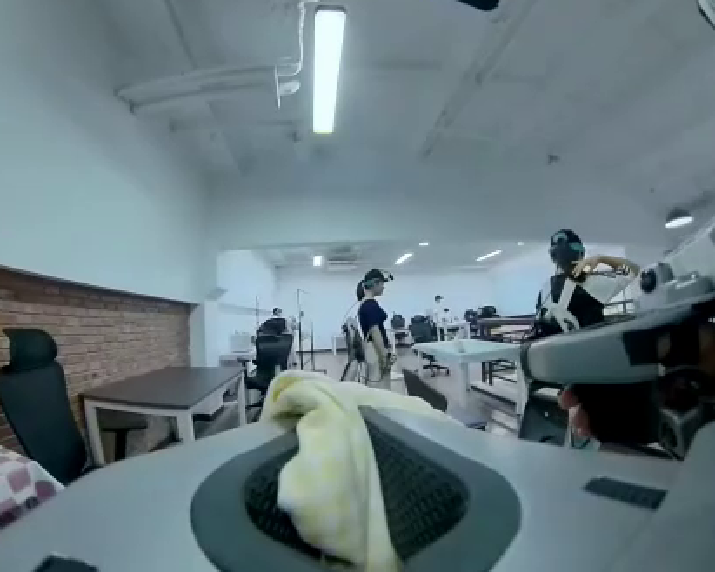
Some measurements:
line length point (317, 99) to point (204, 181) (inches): 74.6
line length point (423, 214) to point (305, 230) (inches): 60.7
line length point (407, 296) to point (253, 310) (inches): 126.9
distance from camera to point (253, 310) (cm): 521.3
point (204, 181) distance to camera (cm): 279.7
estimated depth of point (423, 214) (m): 3.346
